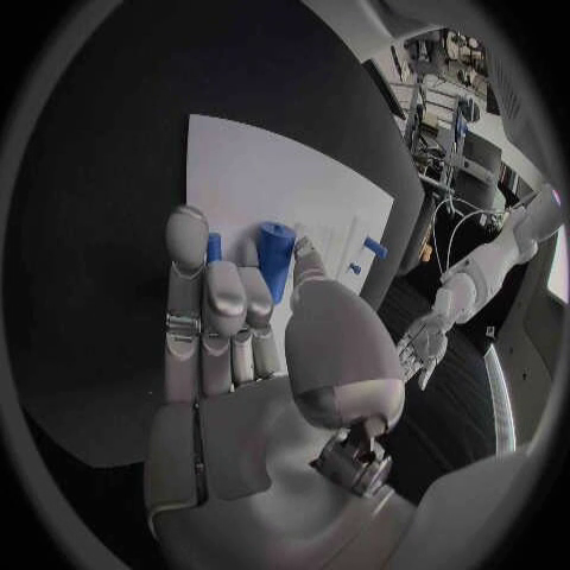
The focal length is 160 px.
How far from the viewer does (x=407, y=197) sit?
0.34 m

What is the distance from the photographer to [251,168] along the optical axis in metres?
0.11

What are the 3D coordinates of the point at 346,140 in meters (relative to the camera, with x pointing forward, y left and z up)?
(0.151, -0.078, 0.138)

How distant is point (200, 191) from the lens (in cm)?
10.1

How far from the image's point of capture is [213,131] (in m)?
0.09

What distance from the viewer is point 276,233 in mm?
130

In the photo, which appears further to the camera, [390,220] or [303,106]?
[390,220]

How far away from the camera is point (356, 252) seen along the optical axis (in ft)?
0.90

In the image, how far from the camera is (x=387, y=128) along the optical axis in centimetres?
17.6

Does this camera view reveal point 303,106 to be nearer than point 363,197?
Yes

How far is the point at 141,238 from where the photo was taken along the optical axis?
0.298 ft

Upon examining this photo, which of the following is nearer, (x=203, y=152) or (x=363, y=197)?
(x=203, y=152)

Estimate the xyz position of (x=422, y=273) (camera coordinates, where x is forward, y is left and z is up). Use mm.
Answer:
(2119, -2450, 153)

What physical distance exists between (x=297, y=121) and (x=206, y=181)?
9.0 cm

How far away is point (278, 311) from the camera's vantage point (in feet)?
0.69

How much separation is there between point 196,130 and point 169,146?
21 mm

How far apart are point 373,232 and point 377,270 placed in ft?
0.55

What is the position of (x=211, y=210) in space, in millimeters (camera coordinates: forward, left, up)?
(112, 54, 46)

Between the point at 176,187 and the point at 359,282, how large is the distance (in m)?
0.37

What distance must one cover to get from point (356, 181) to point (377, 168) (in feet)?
0.23

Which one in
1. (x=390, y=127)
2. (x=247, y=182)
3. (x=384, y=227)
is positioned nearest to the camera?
(x=247, y=182)

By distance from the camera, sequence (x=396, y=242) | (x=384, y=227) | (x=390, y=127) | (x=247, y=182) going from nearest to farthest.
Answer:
1. (x=247, y=182)
2. (x=390, y=127)
3. (x=384, y=227)
4. (x=396, y=242)

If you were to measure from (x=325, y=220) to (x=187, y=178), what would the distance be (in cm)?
15.6
